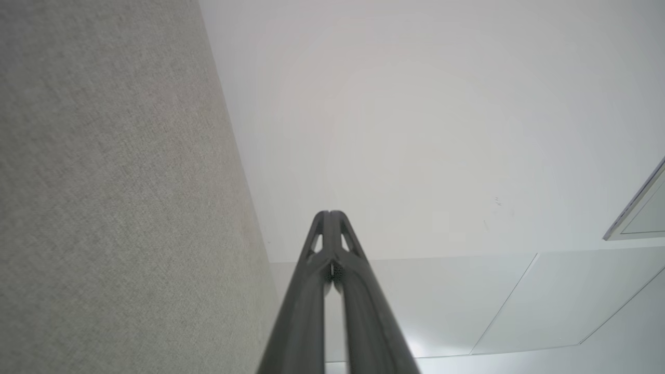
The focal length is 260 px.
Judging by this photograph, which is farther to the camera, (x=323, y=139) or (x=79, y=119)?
(x=323, y=139)

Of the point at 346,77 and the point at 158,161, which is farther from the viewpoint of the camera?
the point at 346,77

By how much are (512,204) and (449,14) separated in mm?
466

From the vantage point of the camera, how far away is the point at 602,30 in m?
0.406

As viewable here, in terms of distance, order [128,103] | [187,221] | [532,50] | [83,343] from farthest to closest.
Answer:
[532,50] → [187,221] → [128,103] → [83,343]

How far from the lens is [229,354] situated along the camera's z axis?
325 mm

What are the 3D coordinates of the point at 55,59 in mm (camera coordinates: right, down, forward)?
(-147, -65, 128)

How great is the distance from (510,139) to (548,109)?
8.3cm

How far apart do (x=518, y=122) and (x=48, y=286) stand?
26.11 inches

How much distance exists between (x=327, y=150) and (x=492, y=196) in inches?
16.22

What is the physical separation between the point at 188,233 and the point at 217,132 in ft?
0.460

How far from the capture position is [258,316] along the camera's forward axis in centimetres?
45.1

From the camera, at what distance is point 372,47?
1.472ft

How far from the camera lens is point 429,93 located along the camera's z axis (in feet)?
1.587

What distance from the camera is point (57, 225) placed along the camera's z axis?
129 millimetres

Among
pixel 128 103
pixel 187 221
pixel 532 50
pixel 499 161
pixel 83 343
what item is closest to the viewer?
pixel 83 343

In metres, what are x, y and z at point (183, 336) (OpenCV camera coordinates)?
(-0.136, 0.146, 0.231)

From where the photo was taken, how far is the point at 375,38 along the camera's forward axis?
1.446ft

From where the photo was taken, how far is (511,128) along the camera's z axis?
1.656 feet

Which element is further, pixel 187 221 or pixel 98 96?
pixel 187 221

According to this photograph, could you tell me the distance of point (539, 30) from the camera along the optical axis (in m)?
0.411

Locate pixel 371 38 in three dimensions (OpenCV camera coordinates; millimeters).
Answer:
(73, -247, 441)

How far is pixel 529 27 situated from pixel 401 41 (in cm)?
21.4
